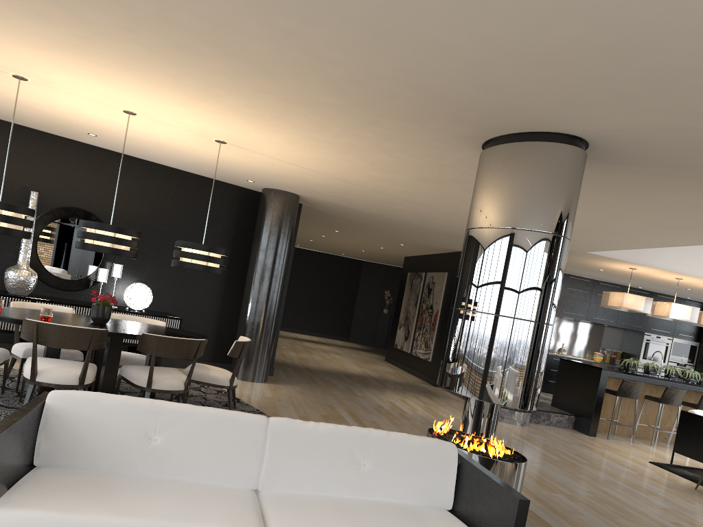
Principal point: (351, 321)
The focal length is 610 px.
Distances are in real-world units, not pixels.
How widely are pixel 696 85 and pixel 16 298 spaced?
6783 millimetres

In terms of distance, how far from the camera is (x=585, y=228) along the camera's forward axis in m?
7.15

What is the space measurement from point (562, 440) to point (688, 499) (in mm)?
2307

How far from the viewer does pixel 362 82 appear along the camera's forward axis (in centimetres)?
372

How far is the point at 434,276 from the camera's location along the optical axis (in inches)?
515

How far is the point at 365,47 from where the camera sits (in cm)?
321

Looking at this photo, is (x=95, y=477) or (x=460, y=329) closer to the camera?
(x=95, y=477)

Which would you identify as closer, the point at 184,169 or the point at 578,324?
the point at 184,169

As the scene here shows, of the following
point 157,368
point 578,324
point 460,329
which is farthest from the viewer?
point 578,324

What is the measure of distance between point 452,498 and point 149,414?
1.49m

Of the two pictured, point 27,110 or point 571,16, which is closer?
point 571,16

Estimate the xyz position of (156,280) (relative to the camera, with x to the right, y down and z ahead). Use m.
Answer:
(-2.67, -0.56, 8.31)

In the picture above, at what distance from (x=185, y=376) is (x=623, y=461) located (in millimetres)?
5587

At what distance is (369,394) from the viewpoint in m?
9.42

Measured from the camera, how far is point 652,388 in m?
10.2

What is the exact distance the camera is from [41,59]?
446cm

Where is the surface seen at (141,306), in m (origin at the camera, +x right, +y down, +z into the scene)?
(-2.67, -0.19, 7.72)

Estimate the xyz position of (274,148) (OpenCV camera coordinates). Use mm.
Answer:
(-762, -1707, 5977)

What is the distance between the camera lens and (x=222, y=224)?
344 inches

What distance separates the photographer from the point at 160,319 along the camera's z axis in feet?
25.6

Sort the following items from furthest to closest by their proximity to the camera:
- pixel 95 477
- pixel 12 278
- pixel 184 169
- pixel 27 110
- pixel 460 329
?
pixel 184 169, pixel 12 278, pixel 27 110, pixel 460 329, pixel 95 477

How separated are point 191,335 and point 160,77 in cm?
256

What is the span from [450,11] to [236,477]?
2.28 meters
